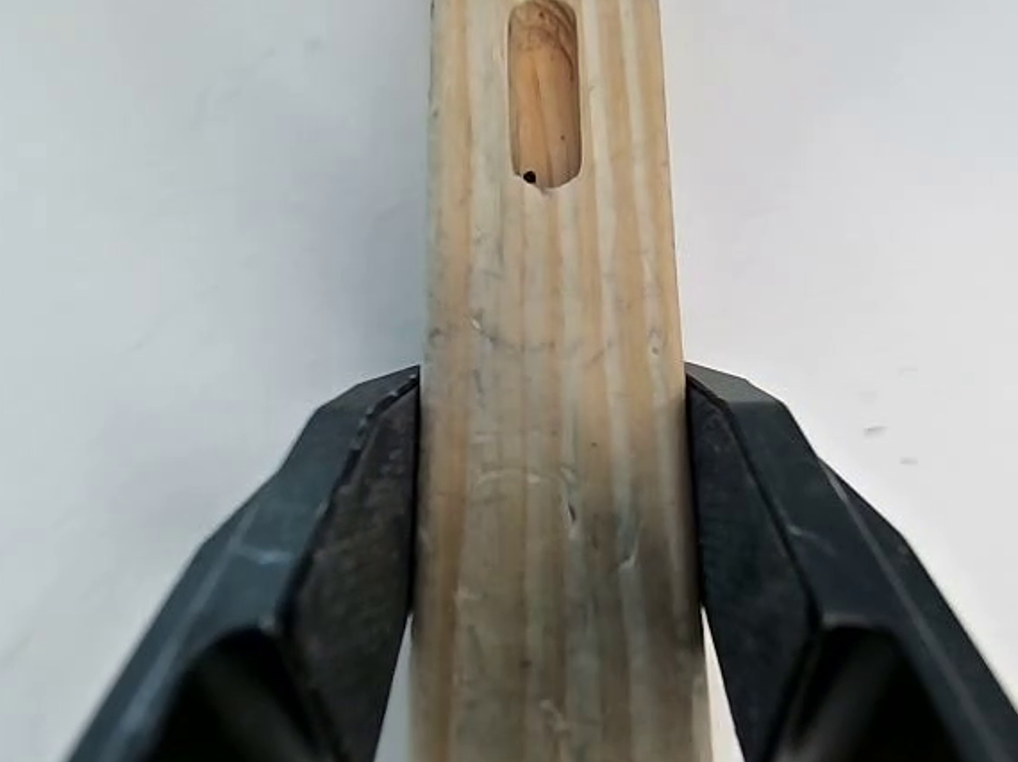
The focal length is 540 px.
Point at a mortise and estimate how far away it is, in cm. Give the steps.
Position in the image: (547, 88)
Edge pixels: (508, 93), (579, 90)
Apparent size = sqrt((579 - 508)^2 + (93 - 90)^2) = 71 px
Actual size ≈ 1.2 cm
Distance from the camera = focal length * actual size / apparent size = 540 * 1.2 / 71 = 9.1 cm
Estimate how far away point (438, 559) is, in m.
0.076
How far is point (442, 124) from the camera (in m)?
0.088
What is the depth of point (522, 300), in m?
0.083
